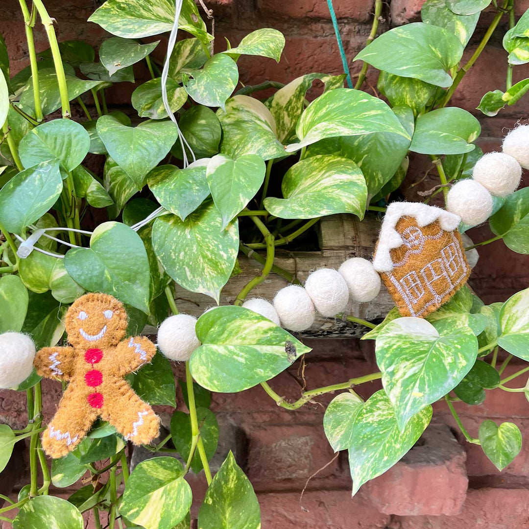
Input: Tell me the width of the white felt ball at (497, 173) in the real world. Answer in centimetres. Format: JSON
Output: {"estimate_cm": 2.3}
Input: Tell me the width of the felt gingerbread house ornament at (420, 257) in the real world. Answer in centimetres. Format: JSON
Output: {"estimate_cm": 4.9}
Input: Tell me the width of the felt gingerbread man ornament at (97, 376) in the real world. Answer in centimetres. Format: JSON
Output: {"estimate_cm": 5.5}
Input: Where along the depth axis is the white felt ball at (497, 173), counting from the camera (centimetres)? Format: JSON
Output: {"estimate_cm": 36.6}
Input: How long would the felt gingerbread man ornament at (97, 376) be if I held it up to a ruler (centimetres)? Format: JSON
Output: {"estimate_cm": 7.8}
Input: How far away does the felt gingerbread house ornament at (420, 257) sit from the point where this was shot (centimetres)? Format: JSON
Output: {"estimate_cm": 35.8}
